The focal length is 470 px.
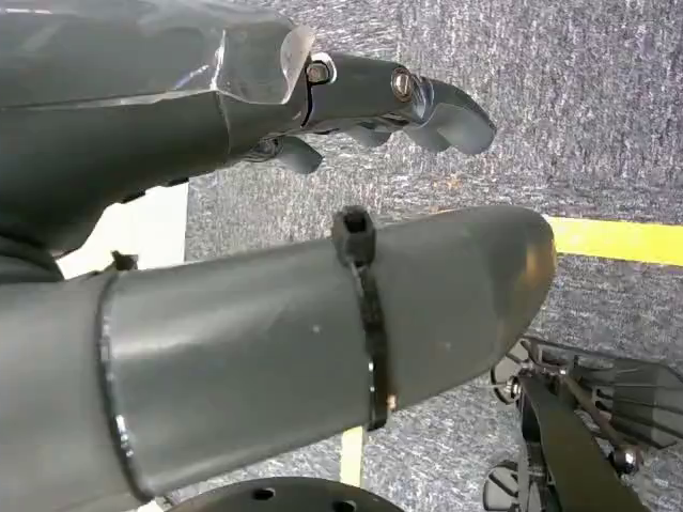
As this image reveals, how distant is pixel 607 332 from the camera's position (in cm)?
52.2

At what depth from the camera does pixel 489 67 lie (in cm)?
61.1

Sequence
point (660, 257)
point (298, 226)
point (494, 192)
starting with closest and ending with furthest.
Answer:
1. point (660, 257)
2. point (494, 192)
3. point (298, 226)

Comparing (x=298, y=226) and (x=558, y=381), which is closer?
(x=558, y=381)

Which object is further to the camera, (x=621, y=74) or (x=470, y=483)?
(x=470, y=483)

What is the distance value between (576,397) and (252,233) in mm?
676

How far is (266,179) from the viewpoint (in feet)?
3.07

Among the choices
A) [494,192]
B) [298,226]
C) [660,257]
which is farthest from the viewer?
[298,226]

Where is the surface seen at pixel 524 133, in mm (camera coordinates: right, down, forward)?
(234, -157, 581)

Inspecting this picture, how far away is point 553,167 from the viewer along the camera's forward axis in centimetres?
55.9

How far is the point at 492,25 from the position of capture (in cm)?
60.7

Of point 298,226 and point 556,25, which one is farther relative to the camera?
point 298,226

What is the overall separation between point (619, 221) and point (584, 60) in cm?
19.6

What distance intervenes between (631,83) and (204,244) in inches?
34.80

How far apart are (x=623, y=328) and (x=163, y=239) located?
1.01 metres

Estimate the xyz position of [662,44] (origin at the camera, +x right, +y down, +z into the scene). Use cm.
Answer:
(34.7, -22.9, 48.0)

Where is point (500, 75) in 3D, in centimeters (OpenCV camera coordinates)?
(21.1, -23.8, 60.1)

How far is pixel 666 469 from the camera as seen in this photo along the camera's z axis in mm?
488

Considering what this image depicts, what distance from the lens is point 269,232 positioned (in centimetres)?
93.5

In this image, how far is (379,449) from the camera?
2.532 ft

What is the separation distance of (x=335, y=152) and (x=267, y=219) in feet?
0.71

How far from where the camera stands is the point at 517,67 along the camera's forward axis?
1.919 feet

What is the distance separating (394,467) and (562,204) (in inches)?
19.37
